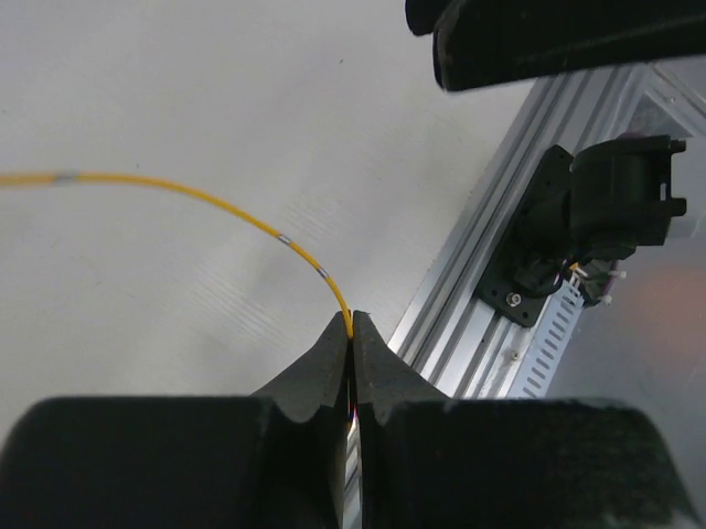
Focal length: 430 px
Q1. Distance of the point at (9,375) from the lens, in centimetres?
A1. It's about 30.4 centimetres away.

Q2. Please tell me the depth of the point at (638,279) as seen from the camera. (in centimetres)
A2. 48.9 centimetres from the camera.

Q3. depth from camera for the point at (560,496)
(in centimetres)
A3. Roughly 2.9 centimetres from the viewpoint.

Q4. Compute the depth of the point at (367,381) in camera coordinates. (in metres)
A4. Roughly 0.086 metres.

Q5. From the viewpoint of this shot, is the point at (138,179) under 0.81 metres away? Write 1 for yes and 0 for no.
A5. 1

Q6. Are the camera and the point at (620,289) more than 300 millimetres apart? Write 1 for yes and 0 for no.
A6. 1

